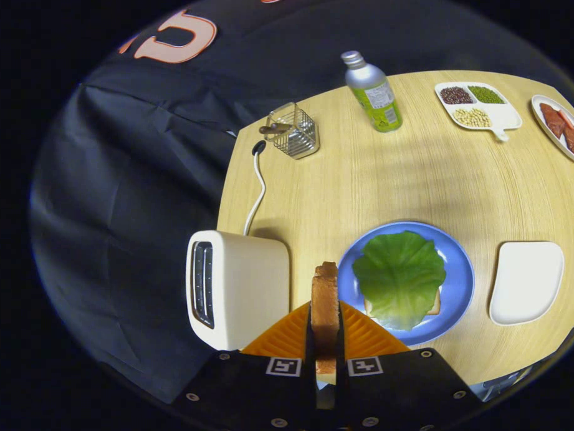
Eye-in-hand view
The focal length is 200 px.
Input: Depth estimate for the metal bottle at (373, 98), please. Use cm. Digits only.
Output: 23.9
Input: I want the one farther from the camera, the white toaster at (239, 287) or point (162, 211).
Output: point (162, 211)
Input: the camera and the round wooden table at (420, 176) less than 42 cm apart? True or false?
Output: true
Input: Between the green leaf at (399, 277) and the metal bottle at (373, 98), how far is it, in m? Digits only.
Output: 0.303
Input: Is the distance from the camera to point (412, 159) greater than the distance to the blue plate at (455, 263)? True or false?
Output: true
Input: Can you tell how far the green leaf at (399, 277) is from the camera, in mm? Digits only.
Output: 234
